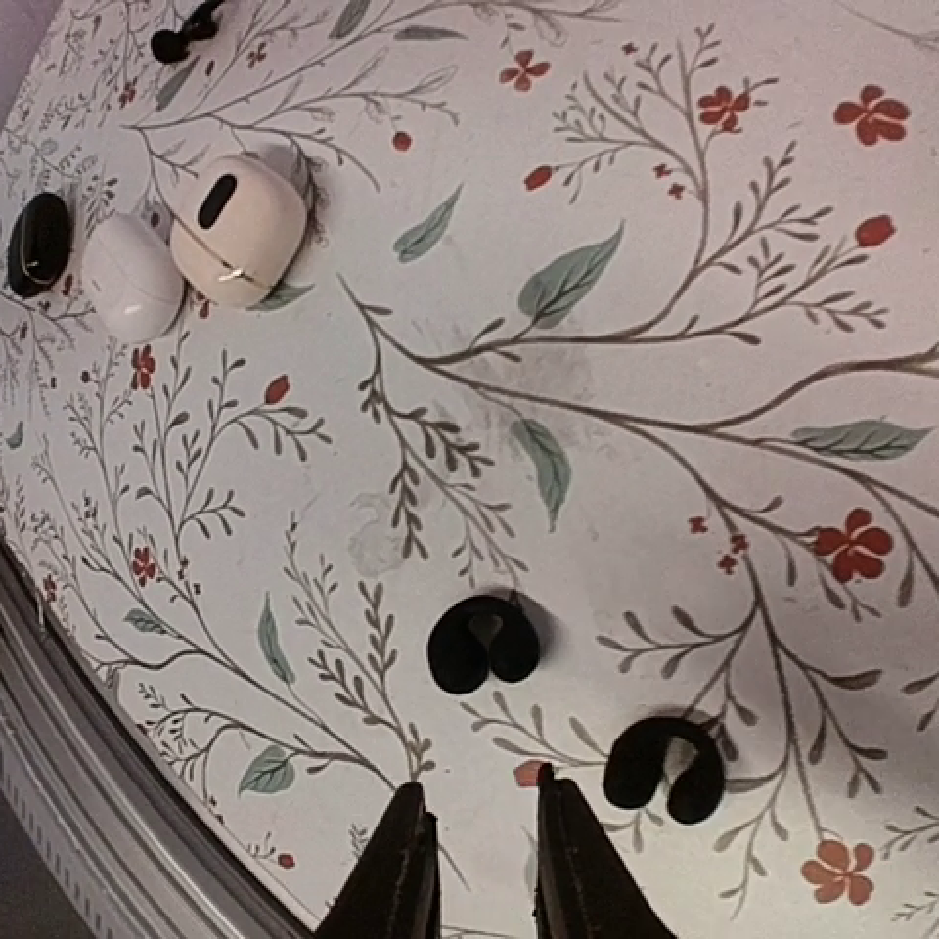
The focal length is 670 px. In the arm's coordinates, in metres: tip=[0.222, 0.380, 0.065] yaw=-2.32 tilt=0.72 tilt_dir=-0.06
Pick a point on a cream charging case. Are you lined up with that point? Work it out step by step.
Cream charging case: at (235, 235)
Where the gripper would land if lowered straight down: (607, 712)
Offset right in the picture ≈ -0.099 m
Offset up in the picture ≈ 0.129 m
Picture right, in the arm's axes = (cos(yaw), sin(yaw)) = (cos(-2.32), sin(-2.32)) = (-0.681, -0.732)
Picture up, in the arm's axes = (-sin(yaw), cos(yaw)) = (0.732, -0.681)
Move = offset right × picture right + offset up × picture up = -0.099 × (-0.681, -0.732) + 0.129 × (0.732, -0.681) = (0.162, -0.015) m
Target = tip + move = (0.222, 0.380) + (0.162, -0.015) = (0.384, 0.365) m
Length of the move = √(0.162² + (-0.015)²) = 0.163 m
Lined up (within 0.02 m)? 0.163 ≥ 0.02, so no
